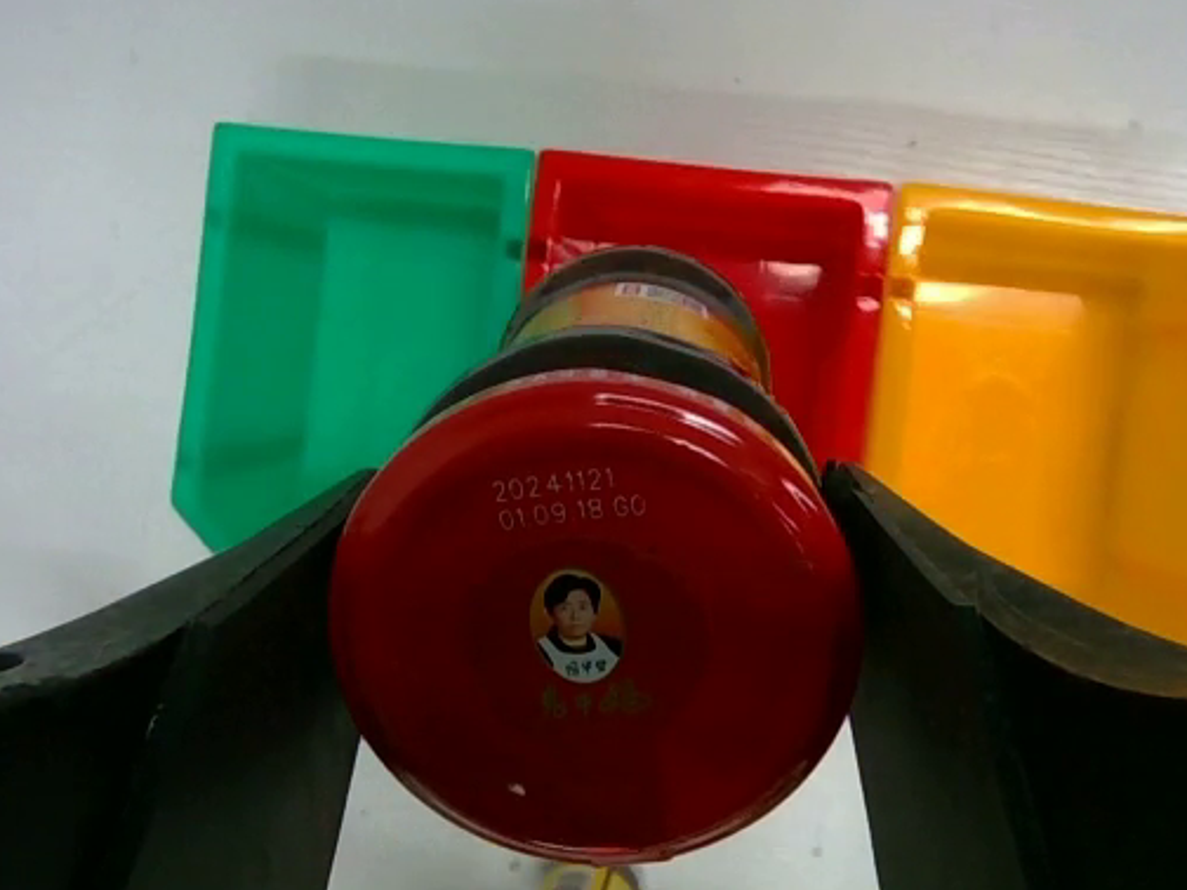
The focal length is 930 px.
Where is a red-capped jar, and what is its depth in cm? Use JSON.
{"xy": [594, 599], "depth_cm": 10.3}
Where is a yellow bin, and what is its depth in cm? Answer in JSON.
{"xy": [1075, 351], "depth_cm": 36.7}
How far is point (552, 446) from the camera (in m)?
0.098
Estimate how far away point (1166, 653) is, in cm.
7.5
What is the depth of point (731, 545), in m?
0.101
